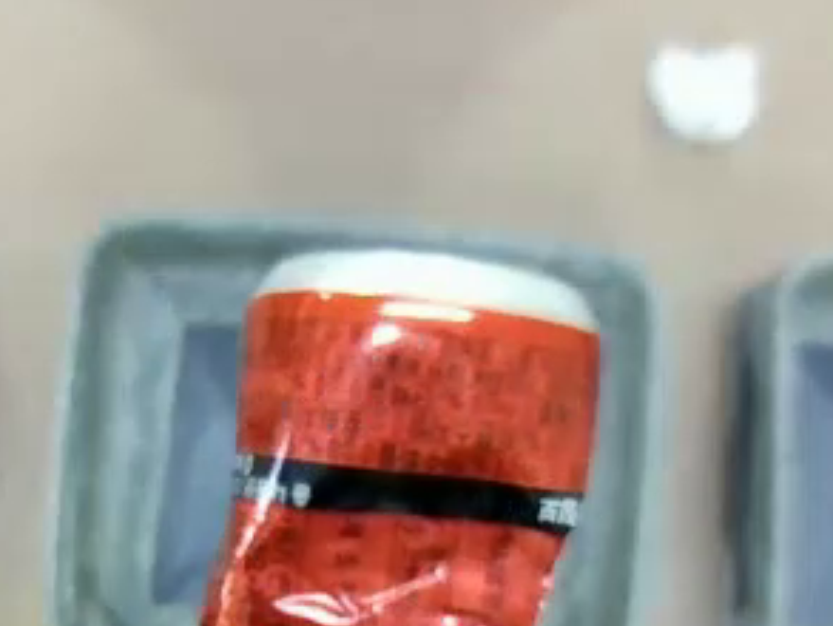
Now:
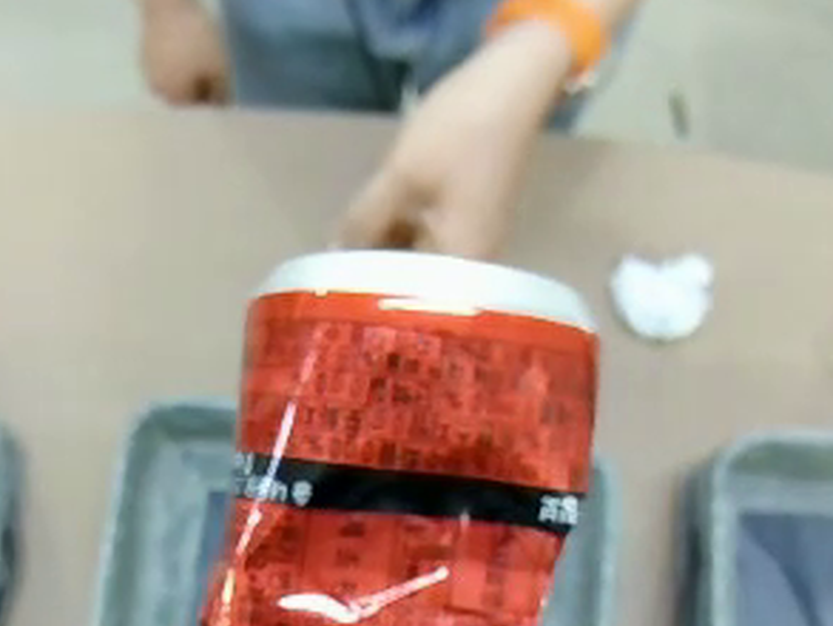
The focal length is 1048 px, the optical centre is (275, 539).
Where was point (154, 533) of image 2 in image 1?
[121, 376]
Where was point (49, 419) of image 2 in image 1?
out of view
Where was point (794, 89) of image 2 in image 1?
out of view
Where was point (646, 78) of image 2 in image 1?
out of view
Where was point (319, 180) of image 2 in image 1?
out of view
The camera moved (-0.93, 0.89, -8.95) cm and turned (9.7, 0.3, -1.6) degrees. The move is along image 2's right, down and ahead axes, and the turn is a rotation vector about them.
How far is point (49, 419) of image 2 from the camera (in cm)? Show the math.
Match in image 1: out of view, so can't triangulate
Depth ≈ 69.0 cm
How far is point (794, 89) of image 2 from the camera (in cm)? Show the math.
Match in image 1: out of view, so can't triangulate
Depth ≈ 161.6 cm
